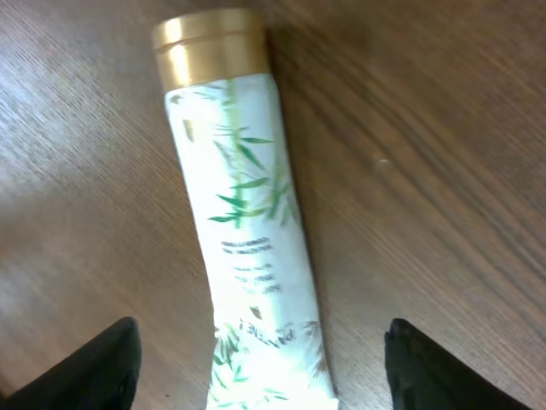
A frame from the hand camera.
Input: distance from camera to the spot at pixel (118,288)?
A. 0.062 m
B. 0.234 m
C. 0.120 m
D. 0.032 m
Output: B
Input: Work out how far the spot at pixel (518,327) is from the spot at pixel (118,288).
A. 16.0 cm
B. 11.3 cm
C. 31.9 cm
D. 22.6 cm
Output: D
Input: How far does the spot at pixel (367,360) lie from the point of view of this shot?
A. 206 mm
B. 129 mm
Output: A
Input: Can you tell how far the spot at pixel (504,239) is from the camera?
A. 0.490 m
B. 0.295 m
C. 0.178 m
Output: C
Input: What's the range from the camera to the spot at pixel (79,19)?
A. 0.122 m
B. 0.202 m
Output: B
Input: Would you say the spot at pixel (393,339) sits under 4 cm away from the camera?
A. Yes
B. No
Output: B
